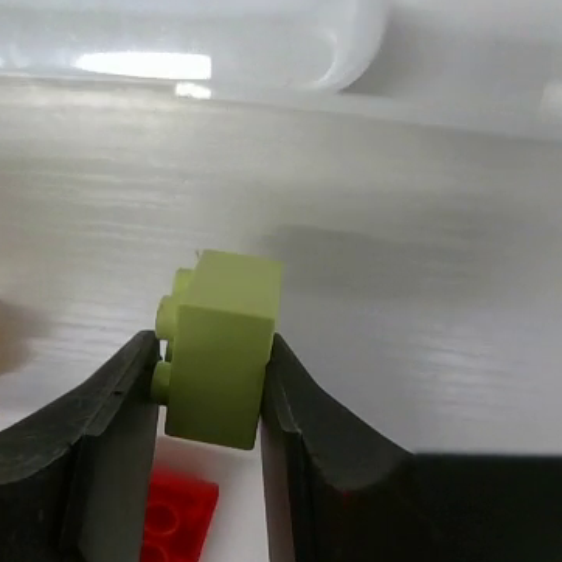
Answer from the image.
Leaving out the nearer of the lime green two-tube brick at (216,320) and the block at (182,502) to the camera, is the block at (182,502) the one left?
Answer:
yes
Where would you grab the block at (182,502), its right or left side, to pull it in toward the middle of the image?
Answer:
right
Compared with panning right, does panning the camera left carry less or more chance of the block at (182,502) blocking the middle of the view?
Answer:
more
